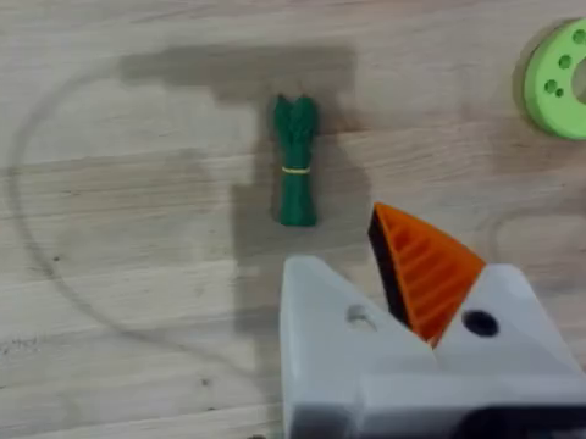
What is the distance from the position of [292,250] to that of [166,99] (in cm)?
15.1

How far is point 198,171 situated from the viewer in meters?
0.339

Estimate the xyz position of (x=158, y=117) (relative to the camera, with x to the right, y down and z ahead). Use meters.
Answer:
(-0.101, -0.076, 0.328)

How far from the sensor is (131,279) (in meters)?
0.343

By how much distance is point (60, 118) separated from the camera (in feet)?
1.043

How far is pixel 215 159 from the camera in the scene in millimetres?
339

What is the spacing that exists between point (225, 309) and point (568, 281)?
0.954 feet

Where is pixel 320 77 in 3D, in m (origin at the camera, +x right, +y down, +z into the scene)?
(0.020, -0.108, 0.341)

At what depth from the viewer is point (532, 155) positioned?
0.373 meters

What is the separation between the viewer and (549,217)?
0.382m

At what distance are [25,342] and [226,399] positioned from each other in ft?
0.549

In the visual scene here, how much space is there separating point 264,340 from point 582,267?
10.91 inches

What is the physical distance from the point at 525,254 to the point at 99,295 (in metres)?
0.348

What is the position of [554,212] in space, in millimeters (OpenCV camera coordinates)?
(215, -5, 382)

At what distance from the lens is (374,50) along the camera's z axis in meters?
0.342

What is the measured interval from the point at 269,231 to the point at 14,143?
20.1 centimetres

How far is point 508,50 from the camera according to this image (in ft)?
1.166

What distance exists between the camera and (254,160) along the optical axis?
1.127 feet
